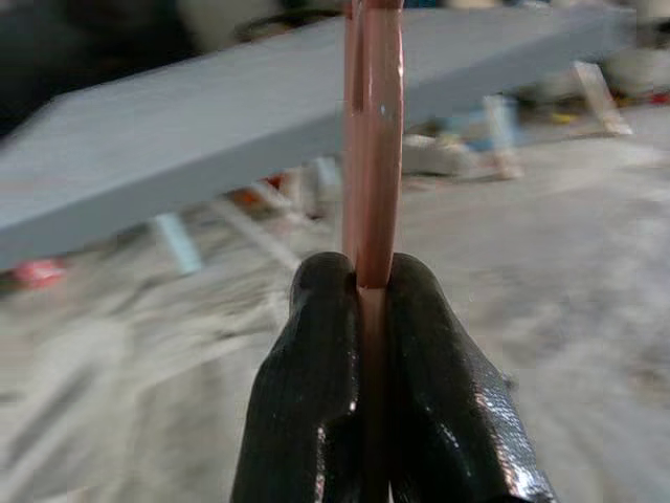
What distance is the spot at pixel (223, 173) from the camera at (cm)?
43.3 cm from the camera.
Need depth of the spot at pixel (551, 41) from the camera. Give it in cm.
44.6 cm or so.
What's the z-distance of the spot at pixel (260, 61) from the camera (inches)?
About 32.1 in.
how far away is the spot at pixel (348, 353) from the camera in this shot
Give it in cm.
6.3 cm or so.
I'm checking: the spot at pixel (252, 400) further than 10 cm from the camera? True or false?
False.
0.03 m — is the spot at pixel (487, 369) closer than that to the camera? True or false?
False.
